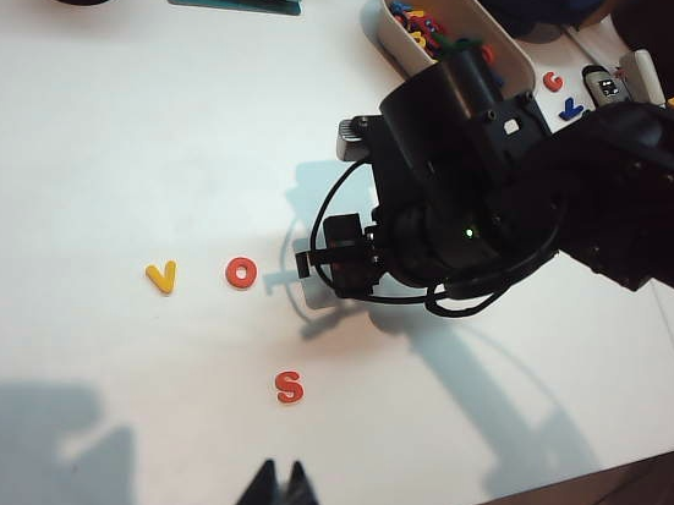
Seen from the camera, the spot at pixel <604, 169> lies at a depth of twenty-two centimetres.
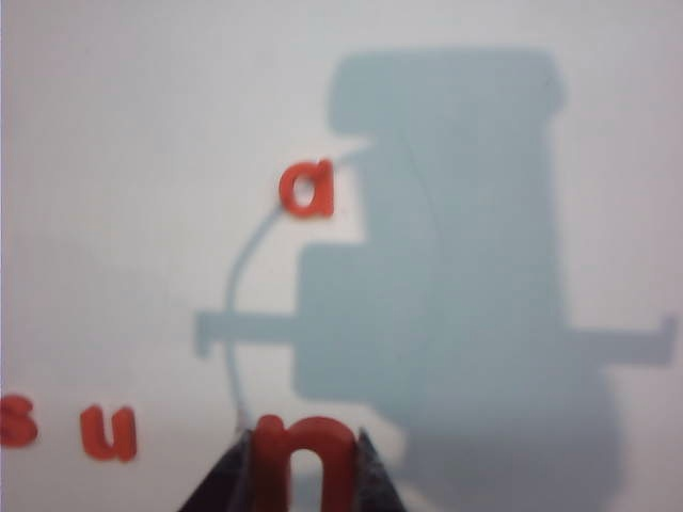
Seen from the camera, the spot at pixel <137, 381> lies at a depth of twenty-one centimetres.
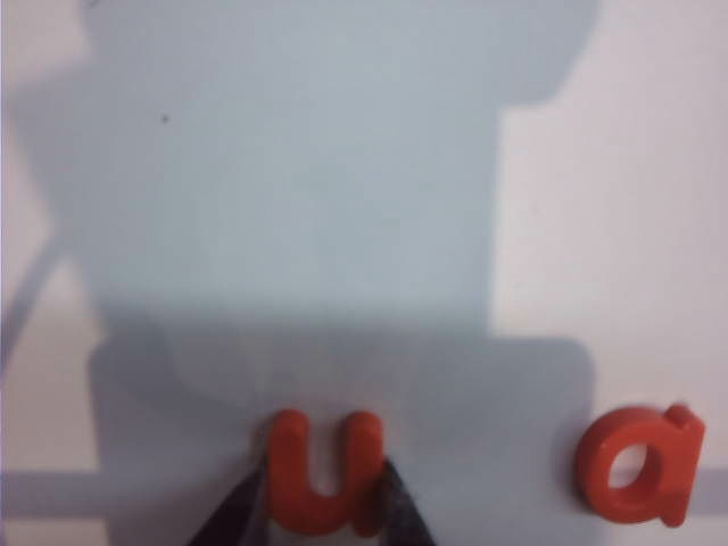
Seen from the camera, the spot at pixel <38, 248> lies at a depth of nine centimetres.
